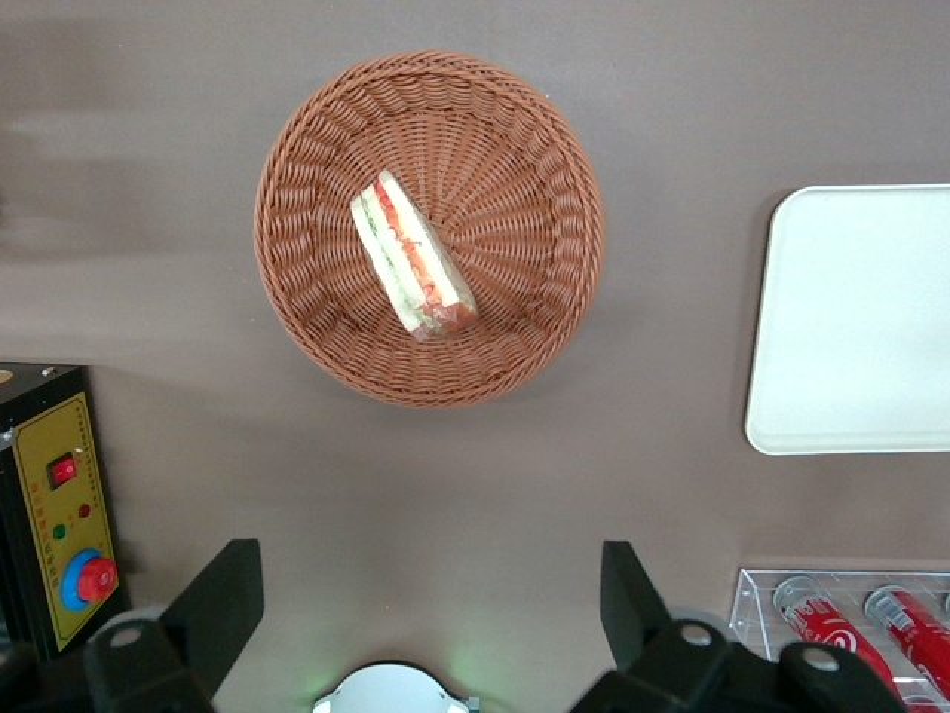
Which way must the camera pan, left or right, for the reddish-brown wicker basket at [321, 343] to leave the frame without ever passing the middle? right
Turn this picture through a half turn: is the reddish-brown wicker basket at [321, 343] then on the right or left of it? right
